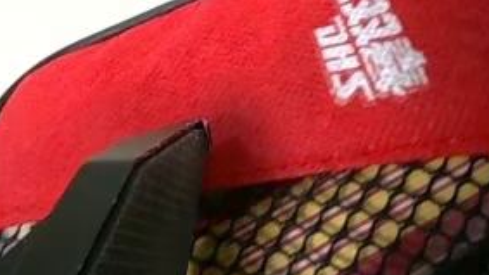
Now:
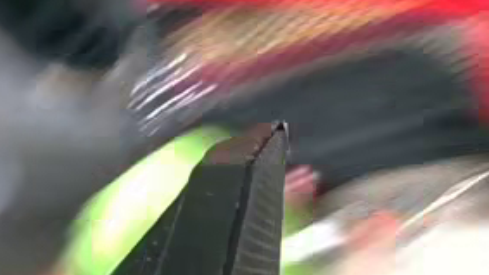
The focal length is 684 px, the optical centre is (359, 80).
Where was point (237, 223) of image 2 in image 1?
on the gripper
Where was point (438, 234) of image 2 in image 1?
out of view
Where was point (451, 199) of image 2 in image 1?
out of view
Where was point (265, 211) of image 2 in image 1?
on the gripper
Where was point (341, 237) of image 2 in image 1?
out of view
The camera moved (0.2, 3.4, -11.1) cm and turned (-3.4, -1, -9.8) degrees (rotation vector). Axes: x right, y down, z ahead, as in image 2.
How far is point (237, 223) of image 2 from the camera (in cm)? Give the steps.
Match in image 1: it moves with the camera, so can't triangulate
Depth ≈ 7.2 cm
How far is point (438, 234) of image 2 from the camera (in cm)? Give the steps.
Match in image 1: out of view, so can't triangulate
Depth ≈ 21.9 cm
